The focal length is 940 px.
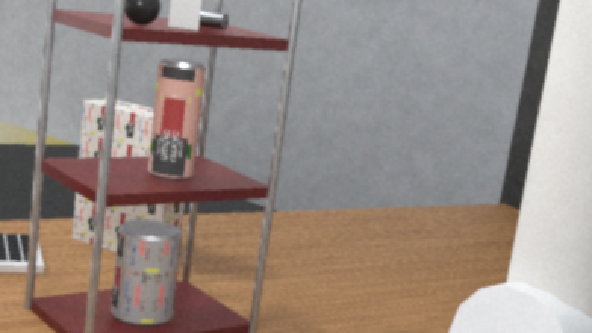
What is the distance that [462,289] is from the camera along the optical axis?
4.671 feet

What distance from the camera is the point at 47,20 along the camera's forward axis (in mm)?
1042

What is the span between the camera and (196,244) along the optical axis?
1.460 metres

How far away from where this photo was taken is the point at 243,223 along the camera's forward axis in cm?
161.5

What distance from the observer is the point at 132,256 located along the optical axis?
1.059m

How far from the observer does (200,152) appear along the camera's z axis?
1.213m

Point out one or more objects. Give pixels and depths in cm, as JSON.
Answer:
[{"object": "ball", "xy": [143, 5], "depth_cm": 96.5}, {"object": "can", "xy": [176, 118], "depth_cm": 104.6}]
